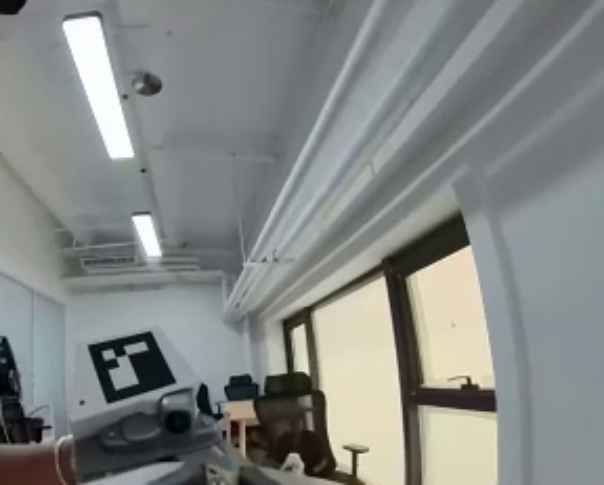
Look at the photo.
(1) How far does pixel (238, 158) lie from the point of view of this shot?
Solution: 3371 mm
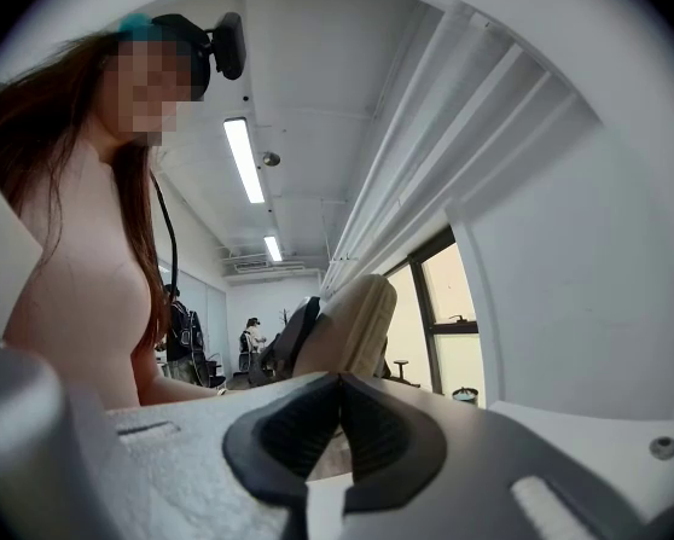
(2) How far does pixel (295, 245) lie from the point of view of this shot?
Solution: 5037 mm
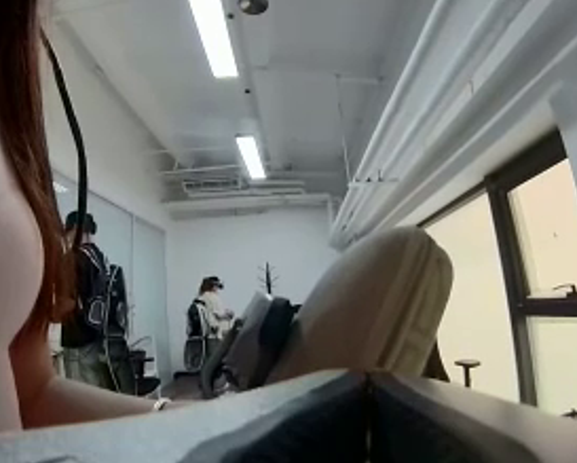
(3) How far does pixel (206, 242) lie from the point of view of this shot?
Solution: 5779 mm
